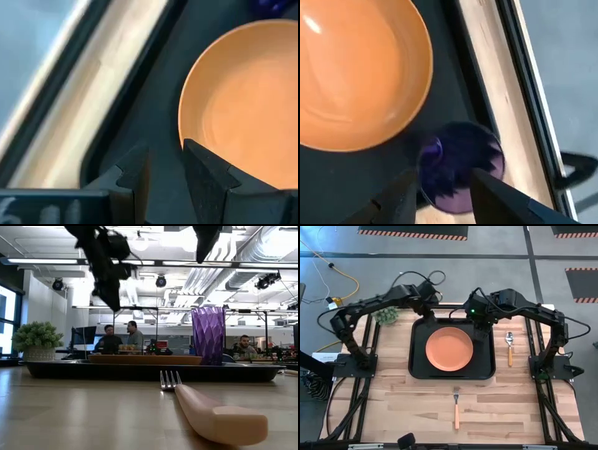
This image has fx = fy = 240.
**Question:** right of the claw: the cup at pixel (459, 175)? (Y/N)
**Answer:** Y.

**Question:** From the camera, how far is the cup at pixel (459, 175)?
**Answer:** 24.8 centimetres.

